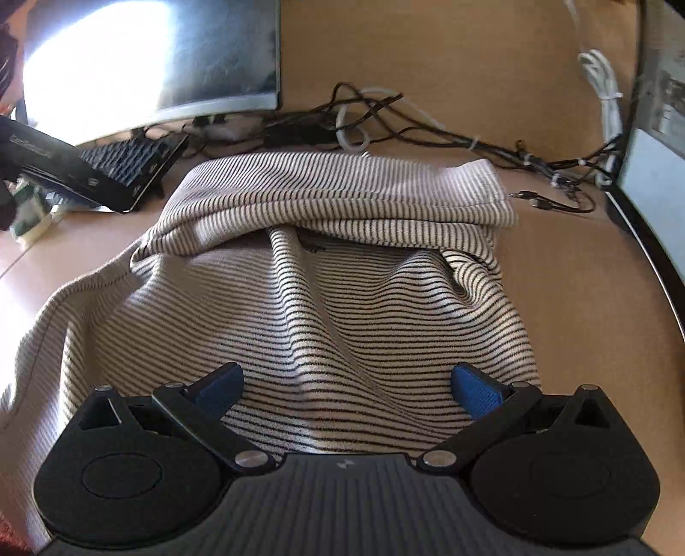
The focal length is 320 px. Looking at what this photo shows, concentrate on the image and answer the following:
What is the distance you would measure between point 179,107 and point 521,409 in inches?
16.25

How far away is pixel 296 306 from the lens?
0.169 m

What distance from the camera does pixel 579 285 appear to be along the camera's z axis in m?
0.209

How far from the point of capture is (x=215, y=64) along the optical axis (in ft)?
0.837

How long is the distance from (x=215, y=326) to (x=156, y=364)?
41 mm

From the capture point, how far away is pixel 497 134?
0.386 metres

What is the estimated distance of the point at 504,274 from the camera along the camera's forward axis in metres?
0.222

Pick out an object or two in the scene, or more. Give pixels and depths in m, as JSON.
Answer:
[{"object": "light wooden bench", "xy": [578, 300], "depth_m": 0.198}, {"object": "dark monitor", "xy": [150, 64], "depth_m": 0.270}]

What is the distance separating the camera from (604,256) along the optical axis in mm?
236

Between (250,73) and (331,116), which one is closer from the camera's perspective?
(250,73)

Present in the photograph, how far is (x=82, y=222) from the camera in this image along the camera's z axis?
0.330m

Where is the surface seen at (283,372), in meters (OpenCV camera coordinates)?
(-0.030, 0.039, 0.152)

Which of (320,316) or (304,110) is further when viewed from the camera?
(304,110)

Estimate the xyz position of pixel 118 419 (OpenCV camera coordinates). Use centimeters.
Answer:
(-5.7, 3.2, 6.2)

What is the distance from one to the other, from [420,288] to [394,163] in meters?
0.147

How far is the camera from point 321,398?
0.136 metres

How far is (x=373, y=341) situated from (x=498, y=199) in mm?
148
